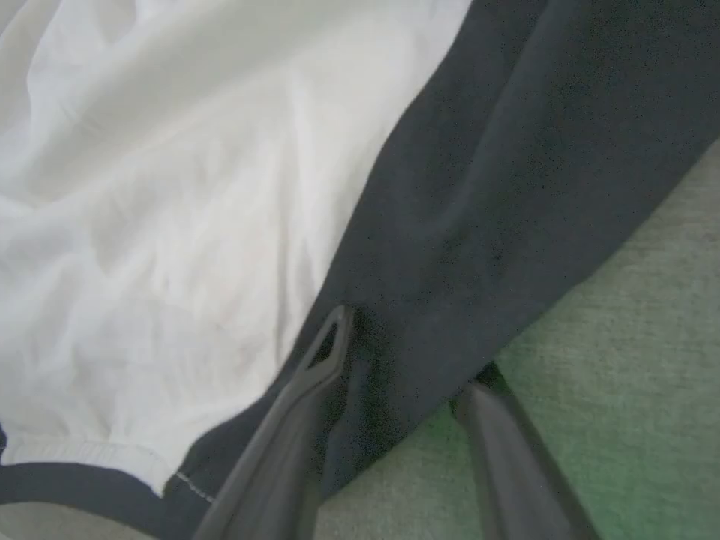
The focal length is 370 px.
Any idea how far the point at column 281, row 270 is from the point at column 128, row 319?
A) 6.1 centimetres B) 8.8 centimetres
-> A)
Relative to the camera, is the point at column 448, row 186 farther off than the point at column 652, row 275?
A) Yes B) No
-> A)
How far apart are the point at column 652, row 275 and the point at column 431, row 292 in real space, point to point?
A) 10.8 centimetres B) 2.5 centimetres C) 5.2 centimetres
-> C)
